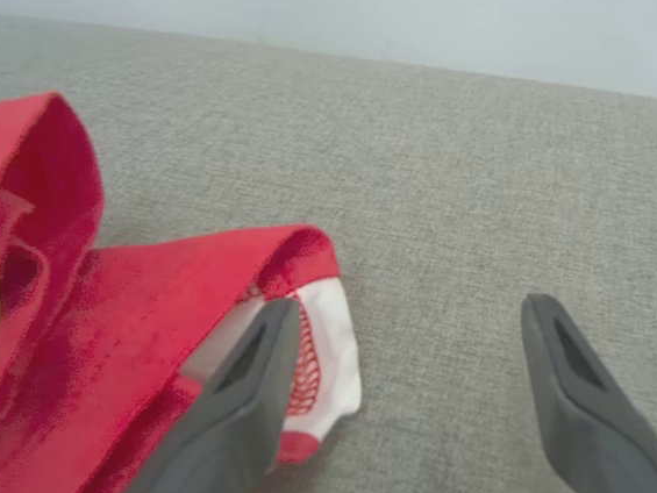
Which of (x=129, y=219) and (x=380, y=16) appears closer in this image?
(x=129, y=219)

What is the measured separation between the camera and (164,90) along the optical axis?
0.254 m

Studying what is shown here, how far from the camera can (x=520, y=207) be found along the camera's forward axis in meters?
0.175

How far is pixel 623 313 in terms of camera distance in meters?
0.138

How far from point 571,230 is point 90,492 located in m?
0.139

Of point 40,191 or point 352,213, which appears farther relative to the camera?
point 352,213

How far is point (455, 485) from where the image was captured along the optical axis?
10.9cm

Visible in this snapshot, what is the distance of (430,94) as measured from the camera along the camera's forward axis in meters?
0.243

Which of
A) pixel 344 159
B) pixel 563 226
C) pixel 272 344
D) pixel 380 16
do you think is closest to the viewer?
pixel 272 344

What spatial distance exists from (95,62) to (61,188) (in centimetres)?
15.7

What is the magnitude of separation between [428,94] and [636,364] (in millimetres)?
152

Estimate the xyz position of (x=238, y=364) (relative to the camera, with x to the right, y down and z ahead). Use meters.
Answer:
(-0.014, 0.019, 0.094)

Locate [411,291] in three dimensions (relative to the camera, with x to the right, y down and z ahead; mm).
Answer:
(22, 12, 151)

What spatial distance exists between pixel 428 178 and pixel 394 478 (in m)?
0.107

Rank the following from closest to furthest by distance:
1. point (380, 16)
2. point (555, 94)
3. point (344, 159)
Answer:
point (344, 159) → point (555, 94) → point (380, 16)

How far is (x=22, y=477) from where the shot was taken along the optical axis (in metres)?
0.110

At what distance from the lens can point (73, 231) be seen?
14.7 centimetres

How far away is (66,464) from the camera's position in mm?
111

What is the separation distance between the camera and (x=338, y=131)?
0.718ft

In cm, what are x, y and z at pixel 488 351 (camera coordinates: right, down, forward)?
(3.9, 2.5, 13.3)

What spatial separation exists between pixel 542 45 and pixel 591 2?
41 millimetres

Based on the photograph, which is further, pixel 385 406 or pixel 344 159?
pixel 344 159

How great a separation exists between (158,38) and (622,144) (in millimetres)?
226
